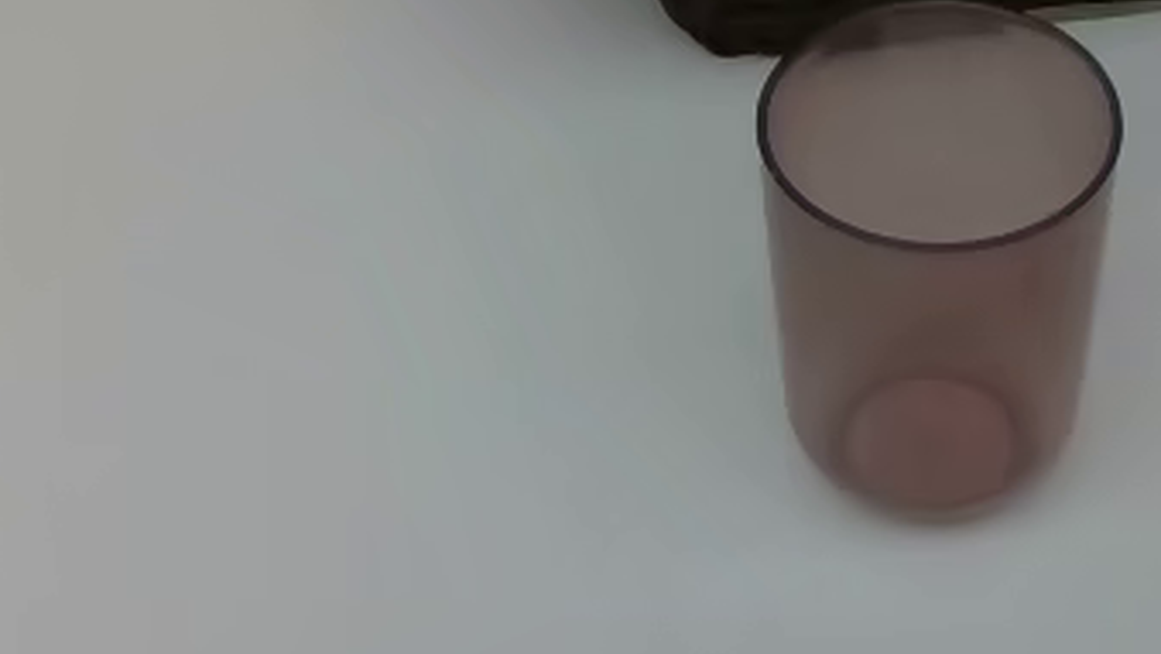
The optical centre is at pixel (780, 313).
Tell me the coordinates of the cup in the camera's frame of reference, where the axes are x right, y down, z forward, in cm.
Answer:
(3.2, -3.7, 42.9)
